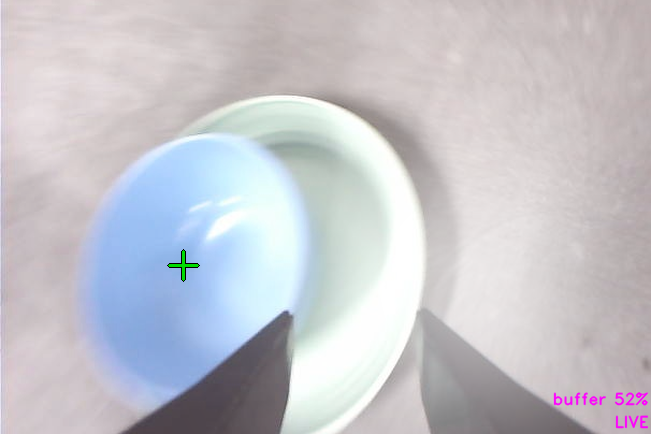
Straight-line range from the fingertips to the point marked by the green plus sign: 20.0 centimetres.
